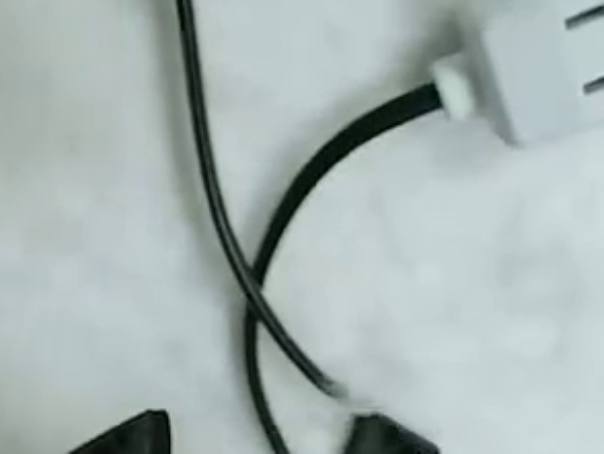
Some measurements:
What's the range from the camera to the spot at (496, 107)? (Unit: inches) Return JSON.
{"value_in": 6.7}
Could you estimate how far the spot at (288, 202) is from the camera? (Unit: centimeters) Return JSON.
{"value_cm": 18.5}
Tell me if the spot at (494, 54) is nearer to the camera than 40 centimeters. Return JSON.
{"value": true}
